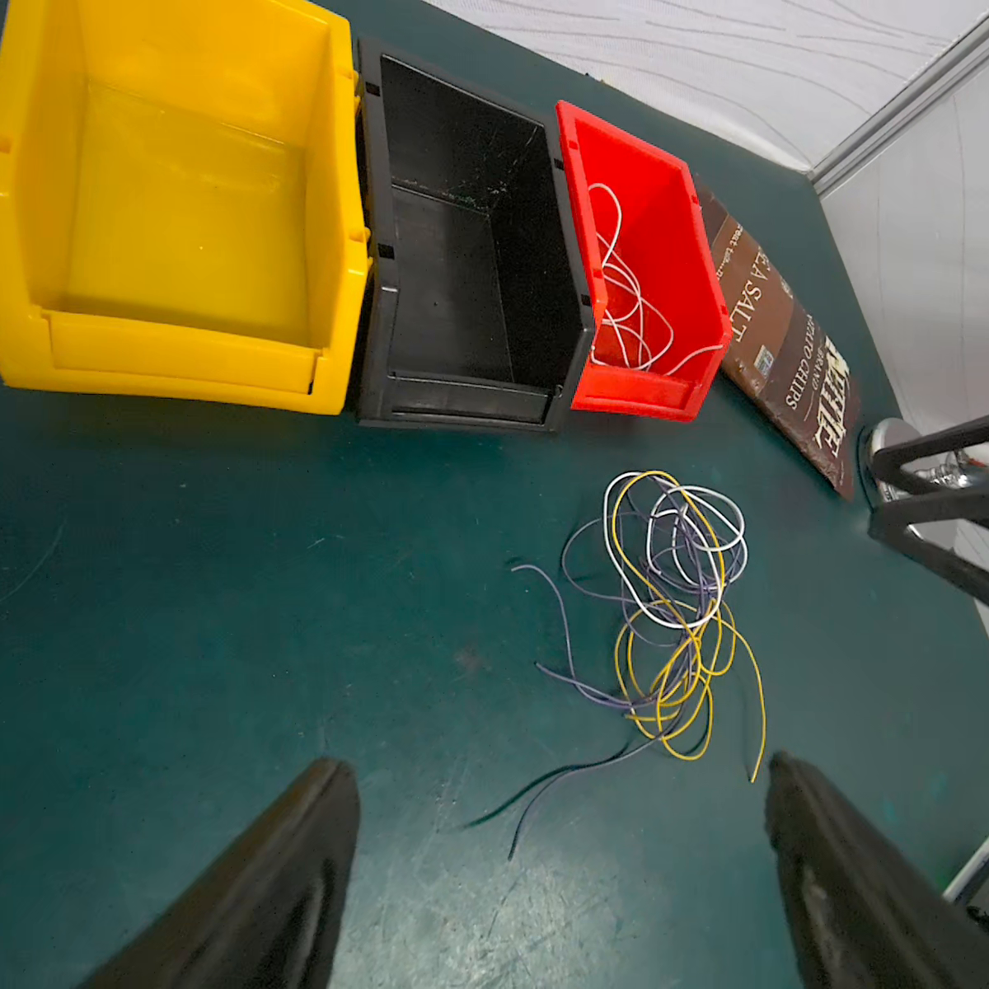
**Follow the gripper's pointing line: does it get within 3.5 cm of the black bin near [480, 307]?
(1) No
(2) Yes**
1

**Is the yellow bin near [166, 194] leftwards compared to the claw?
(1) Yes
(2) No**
1

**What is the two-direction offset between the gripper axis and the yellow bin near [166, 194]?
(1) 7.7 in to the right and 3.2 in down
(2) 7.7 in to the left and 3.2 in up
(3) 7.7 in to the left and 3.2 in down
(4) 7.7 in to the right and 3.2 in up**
2

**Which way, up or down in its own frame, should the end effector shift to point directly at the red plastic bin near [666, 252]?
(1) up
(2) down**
1

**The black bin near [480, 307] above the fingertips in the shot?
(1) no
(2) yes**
2

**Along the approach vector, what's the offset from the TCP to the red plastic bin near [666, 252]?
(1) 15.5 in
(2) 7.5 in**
1

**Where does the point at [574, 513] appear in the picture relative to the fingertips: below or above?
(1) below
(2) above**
2

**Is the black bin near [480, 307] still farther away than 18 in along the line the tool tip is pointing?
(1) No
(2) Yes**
1

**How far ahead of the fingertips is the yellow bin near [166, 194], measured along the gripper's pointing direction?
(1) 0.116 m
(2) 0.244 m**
2

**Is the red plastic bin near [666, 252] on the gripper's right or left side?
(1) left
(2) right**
2

